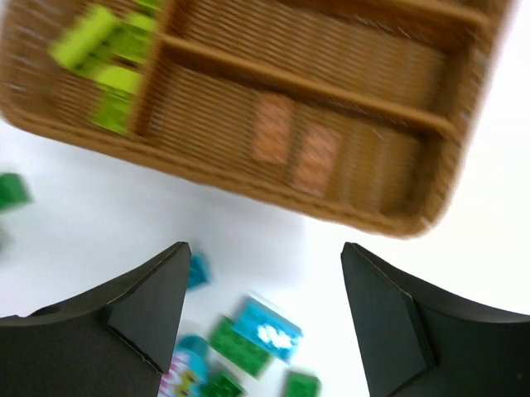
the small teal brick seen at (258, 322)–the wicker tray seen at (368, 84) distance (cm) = 25.5
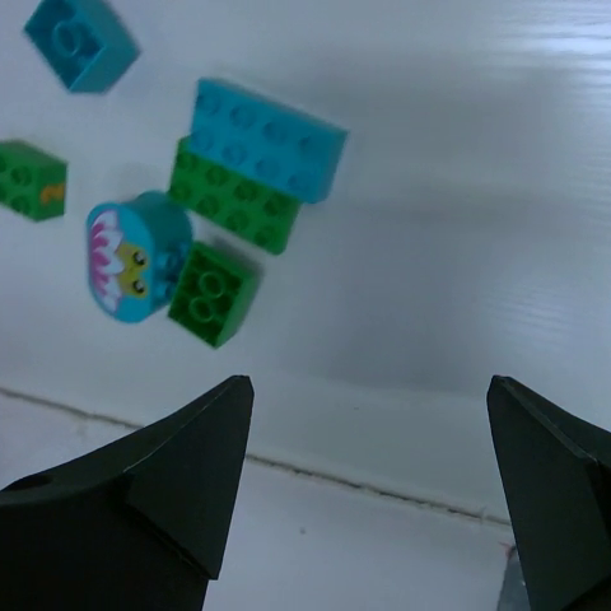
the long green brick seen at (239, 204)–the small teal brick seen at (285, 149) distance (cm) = 4.0
